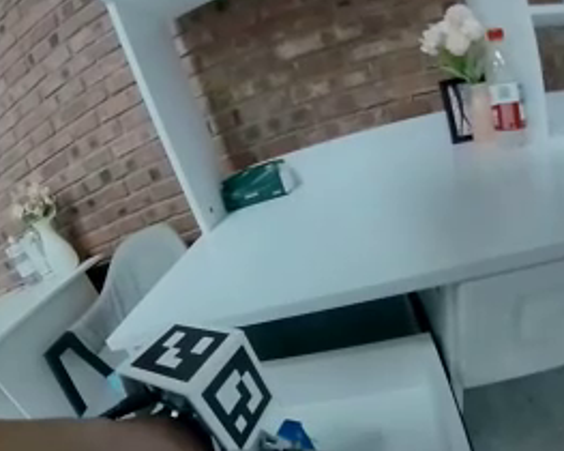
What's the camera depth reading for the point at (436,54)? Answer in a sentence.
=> The depth of the point at (436,54) is 63.6 cm.
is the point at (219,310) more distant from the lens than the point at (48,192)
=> no
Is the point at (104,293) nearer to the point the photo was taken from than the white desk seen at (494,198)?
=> no
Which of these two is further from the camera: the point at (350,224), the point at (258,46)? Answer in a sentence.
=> Seen from the camera, of the point at (350,224) and the point at (258,46) the further one is the point at (258,46).
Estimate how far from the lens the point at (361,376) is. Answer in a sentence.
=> From where the picture was taken, the point at (361,376) is about 36.9 cm away.
